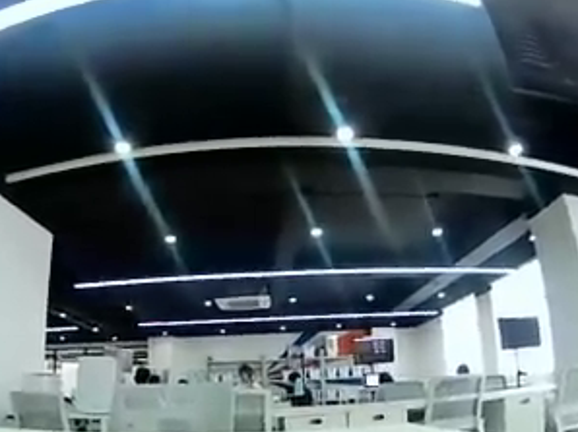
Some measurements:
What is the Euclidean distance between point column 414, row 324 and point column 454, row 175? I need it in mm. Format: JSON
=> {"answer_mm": 2680}
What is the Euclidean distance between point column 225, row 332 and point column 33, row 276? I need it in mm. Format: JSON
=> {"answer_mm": 2828}
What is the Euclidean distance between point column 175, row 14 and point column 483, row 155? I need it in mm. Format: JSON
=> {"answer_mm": 2629}
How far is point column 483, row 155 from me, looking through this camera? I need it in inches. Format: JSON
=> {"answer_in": 129.9}
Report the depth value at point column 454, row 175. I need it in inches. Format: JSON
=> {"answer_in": 161.7}
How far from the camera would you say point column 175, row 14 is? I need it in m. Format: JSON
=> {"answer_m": 2.295}
